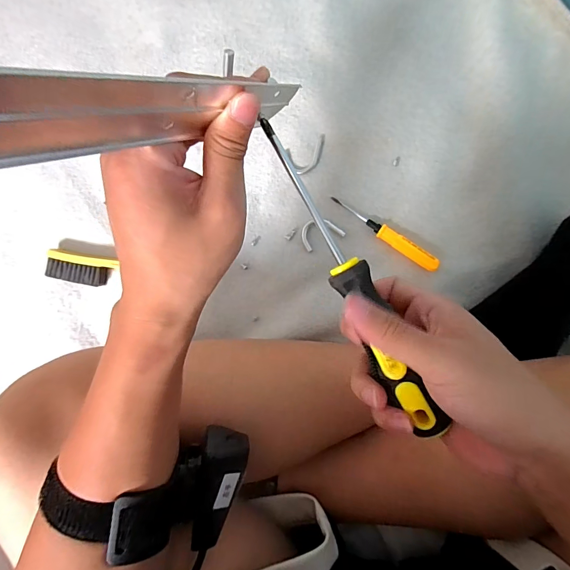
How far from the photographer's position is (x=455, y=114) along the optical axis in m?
0.342

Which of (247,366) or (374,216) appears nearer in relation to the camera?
(247,366)

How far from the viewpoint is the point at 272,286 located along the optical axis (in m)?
0.386

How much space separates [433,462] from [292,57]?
41.1 cm

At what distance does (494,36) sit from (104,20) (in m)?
0.432

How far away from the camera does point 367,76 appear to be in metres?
0.355

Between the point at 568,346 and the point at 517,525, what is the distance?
0.186 m

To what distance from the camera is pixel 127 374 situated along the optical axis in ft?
0.624

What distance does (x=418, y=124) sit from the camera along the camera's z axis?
35.1cm

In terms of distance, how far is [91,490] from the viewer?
20.5 centimetres

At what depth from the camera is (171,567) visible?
252 mm

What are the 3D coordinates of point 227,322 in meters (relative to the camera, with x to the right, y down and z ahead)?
(-0.062, 0.038, 0.393)

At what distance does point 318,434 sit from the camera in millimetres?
310

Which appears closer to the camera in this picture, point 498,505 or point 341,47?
point 498,505

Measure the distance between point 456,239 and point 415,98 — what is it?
152mm

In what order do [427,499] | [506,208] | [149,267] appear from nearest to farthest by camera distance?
[149,267], [427,499], [506,208]

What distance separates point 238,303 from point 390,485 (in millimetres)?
220

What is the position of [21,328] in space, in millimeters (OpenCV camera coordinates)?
(-300, 47, 424)

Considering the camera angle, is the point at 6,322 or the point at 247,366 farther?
the point at 6,322

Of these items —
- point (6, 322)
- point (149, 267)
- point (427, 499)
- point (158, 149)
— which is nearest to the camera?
point (158, 149)

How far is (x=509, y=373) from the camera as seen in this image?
169 millimetres

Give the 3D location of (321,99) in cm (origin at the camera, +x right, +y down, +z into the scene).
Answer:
(3.9, -20.0, 36.6)

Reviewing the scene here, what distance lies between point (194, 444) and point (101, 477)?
6.4 cm
